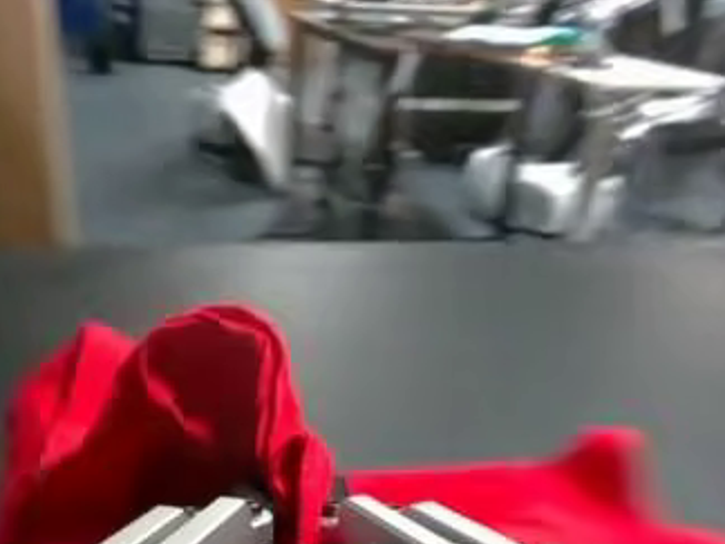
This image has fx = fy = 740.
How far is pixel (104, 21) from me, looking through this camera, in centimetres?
615.9 centimetres or so.
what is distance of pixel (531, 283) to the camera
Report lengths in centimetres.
Around 63.0 centimetres.
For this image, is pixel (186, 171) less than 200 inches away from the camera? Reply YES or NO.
YES
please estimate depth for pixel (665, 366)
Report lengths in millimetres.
Estimated at 529 millimetres.
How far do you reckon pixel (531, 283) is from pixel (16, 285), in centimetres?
It comes to 41.0 centimetres.
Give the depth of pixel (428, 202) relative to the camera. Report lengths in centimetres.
Roughly 333.9 centimetres from the viewpoint.
